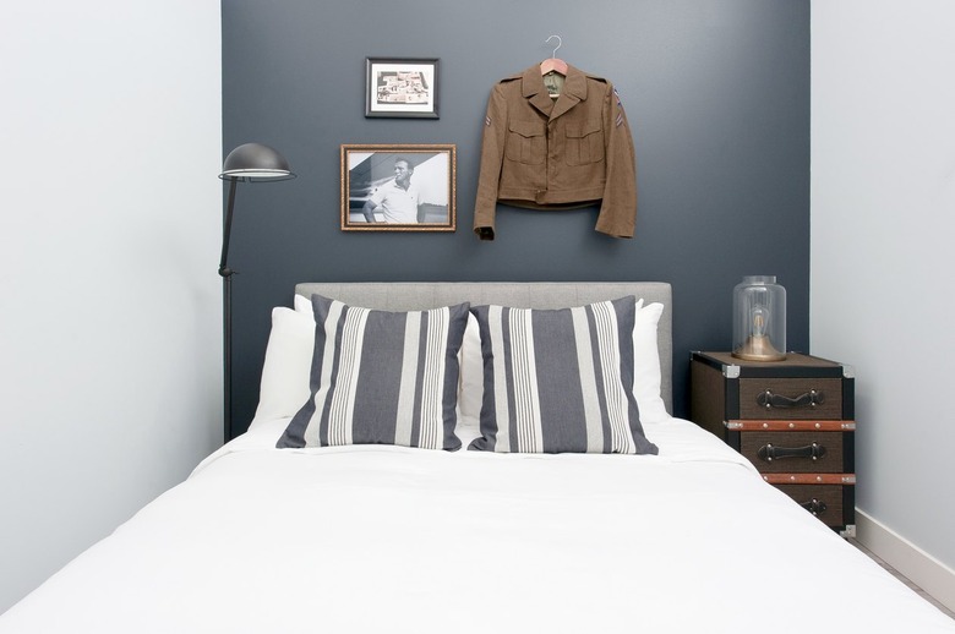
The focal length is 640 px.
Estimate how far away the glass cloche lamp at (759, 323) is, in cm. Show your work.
Edge pixels: (759, 275), (759, 361)
True size ≈ 34.3 cm
Apparent size = 361 − 275 = 86 px
Depth = focal length × true size ÷ apparent size = 640 × 34.3 ÷ 86 = 255.3 cm
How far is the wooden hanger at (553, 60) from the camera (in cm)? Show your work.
Edge pixels: (555, 35), (555, 73)
True size ≈ 15.9 cm
Apparent size = 73 − 35 = 38 px
Depth = focal length × true size ÷ apparent size = 640 × 15.9 ÷ 38 = 267.8 cm
